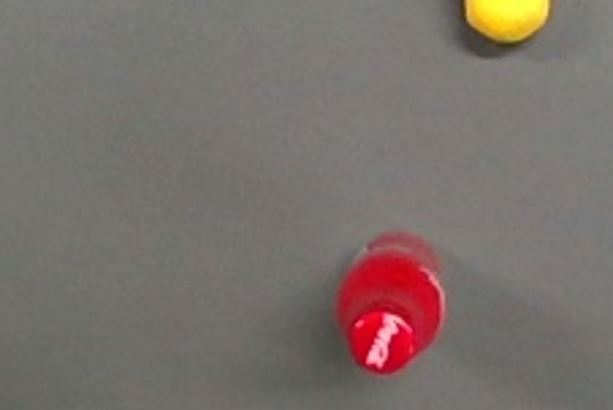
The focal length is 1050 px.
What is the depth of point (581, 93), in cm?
58.4
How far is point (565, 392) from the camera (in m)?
0.611
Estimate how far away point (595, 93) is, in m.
0.583
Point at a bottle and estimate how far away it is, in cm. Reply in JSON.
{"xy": [391, 289], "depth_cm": 45.9}
